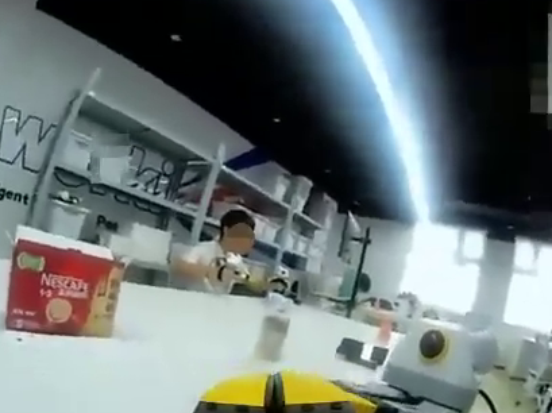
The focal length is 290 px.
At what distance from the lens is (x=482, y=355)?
0.14 meters

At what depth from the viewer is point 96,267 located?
45.9 centimetres

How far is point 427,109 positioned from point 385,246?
313.7cm

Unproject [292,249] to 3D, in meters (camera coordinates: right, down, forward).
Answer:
(0.233, 0.614, 4.106)

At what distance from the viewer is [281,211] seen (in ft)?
12.99

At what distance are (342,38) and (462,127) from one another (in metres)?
1.49

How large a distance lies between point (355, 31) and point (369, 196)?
3735 millimetres

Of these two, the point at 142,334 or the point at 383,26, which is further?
the point at 383,26

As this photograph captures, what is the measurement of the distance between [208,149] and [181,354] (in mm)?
3175

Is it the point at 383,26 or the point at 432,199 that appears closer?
the point at 383,26

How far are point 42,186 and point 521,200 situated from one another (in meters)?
5.39

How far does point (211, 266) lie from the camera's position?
161.9 centimetres

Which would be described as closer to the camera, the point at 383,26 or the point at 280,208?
the point at 383,26

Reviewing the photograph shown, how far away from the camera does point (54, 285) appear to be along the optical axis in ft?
1.26

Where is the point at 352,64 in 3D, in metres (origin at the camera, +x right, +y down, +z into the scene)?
(0.643, -1.247, 2.186)

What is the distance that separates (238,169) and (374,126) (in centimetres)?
191.8

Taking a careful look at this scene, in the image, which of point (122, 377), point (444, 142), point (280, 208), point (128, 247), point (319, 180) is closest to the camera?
point (122, 377)

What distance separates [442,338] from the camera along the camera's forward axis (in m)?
0.16

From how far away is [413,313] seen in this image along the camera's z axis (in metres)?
2.94

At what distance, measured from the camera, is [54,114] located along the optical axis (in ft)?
6.13

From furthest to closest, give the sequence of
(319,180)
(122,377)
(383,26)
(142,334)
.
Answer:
(319,180), (383,26), (142,334), (122,377)

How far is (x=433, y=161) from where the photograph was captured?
3.14m

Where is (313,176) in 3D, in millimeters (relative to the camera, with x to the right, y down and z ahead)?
(634, -520, 4804)
